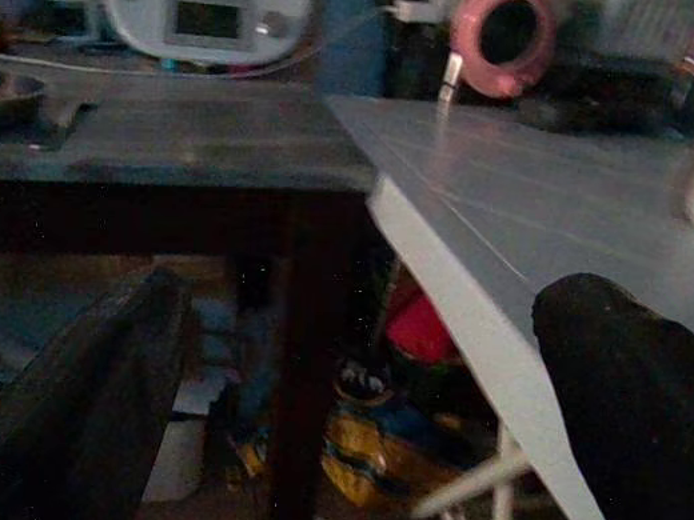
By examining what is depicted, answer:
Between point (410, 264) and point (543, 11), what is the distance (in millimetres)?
488

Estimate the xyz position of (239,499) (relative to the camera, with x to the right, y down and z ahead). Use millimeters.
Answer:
(-203, 450, 1007)

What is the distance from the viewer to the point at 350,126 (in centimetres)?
60.5

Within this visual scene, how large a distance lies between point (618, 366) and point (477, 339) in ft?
0.72

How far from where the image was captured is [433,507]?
2.753 ft

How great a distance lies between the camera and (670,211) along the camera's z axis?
1.520 feet

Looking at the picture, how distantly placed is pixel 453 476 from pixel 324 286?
552 millimetres

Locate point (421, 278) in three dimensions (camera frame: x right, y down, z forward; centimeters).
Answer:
(4.9, 1.2, 36.8)

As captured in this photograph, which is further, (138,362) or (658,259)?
(658,259)

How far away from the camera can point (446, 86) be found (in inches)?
30.78

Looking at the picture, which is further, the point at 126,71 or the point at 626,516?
the point at 126,71

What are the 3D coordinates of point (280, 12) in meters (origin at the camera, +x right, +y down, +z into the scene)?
(-0.094, -0.351, 0.766)

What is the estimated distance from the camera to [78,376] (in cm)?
6.4

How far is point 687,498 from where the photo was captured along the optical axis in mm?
65

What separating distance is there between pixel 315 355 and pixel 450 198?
215 millimetres

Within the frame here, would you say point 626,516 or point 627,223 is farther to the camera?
point 627,223

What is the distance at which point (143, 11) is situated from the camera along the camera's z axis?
2.395 ft

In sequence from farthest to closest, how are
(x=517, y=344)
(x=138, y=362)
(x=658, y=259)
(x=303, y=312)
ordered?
(x=303, y=312)
(x=658, y=259)
(x=517, y=344)
(x=138, y=362)

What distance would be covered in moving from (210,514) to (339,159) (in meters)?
0.78

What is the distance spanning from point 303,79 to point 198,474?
67.8cm

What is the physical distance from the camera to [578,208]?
437 mm

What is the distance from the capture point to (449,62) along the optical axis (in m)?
0.76

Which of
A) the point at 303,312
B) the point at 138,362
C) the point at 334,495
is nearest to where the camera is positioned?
the point at 138,362
